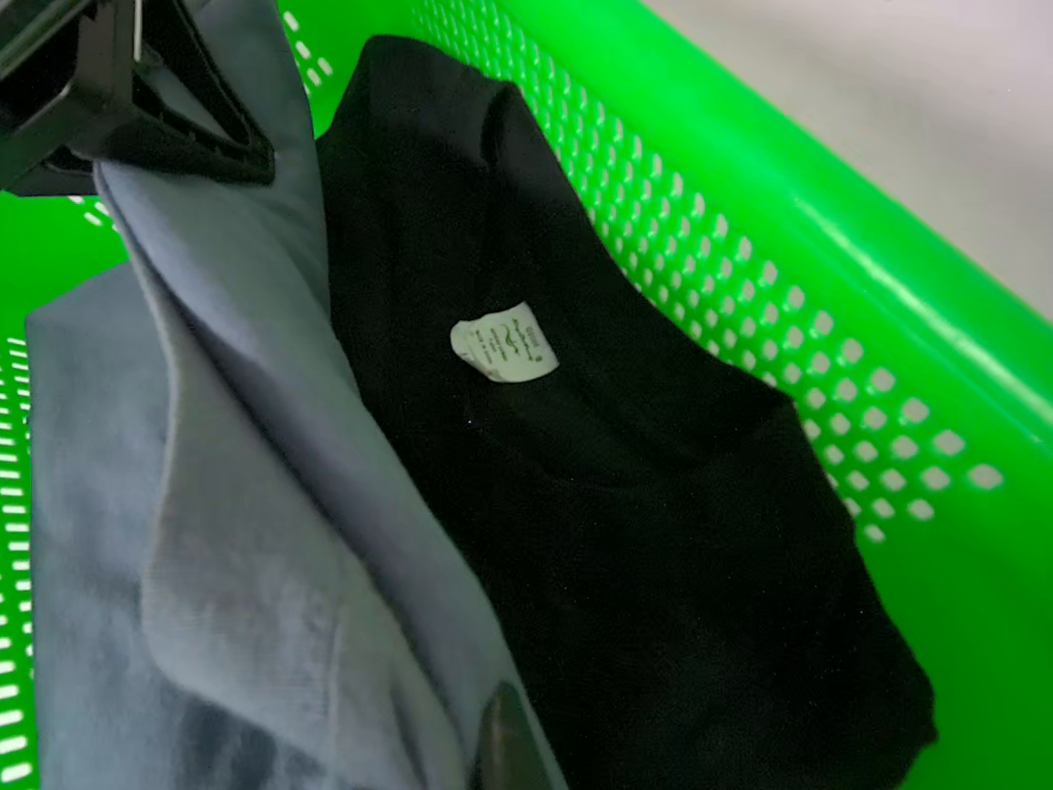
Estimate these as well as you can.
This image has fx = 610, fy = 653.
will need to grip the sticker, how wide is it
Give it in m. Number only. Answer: 0.029
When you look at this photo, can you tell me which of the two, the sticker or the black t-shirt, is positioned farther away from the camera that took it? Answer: sticker
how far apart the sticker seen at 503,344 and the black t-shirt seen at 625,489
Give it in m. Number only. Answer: 0.062
